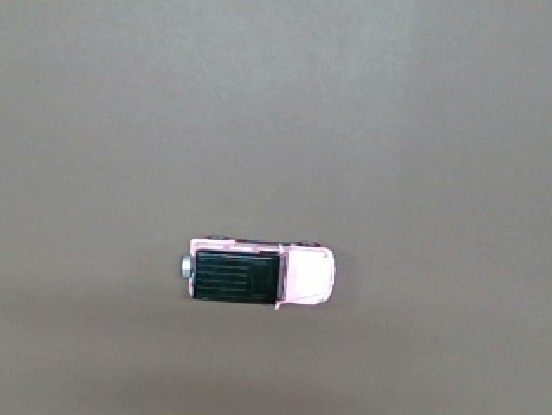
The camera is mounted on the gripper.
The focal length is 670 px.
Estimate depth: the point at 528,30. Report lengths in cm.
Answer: 58.5
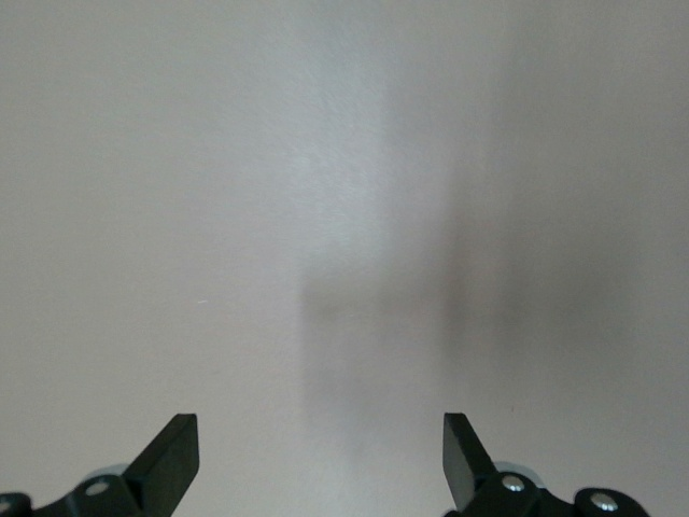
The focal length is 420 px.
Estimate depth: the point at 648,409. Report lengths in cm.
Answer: 22.8
